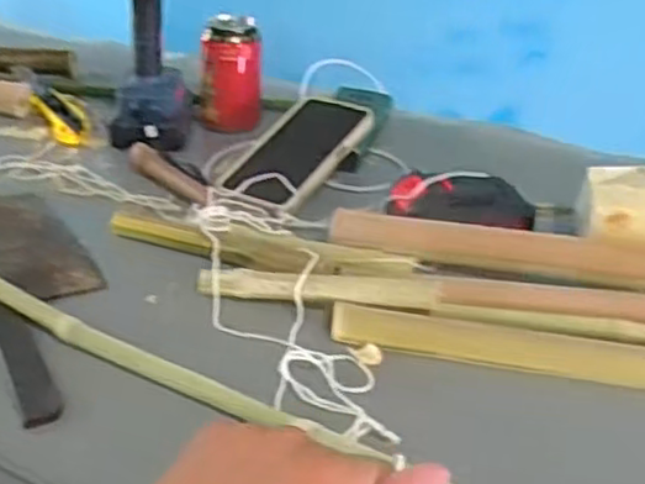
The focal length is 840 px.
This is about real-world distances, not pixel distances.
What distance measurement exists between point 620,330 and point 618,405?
0.071 m

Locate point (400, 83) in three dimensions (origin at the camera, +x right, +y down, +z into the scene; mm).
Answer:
(141, -287, 1532)

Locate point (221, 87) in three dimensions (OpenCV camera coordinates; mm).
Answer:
(-106, -162, 881)

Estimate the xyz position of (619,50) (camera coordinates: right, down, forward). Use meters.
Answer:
(0.477, -0.308, 1.363)

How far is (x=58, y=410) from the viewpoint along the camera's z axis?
498mm

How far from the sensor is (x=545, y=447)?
493 millimetres

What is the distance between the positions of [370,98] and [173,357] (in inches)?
18.48

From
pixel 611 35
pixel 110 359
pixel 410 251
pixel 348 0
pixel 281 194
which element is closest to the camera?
pixel 110 359

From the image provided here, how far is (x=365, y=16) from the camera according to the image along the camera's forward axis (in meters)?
1.538

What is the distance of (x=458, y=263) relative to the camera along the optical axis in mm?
657

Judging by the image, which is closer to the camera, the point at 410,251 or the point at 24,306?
the point at 24,306

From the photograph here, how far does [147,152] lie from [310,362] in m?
0.335

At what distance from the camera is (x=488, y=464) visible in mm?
478

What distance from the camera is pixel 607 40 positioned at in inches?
53.82

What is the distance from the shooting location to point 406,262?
656 mm

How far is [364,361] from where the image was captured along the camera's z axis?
1.823 feet

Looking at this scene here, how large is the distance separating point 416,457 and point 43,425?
216 mm

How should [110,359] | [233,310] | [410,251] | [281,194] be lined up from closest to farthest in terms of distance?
[110,359]
[233,310]
[410,251]
[281,194]

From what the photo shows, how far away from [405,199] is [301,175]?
0.104 meters

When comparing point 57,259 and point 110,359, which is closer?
point 110,359

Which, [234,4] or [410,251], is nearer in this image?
[410,251]

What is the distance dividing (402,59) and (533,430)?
1103mm

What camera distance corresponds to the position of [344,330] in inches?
22.62
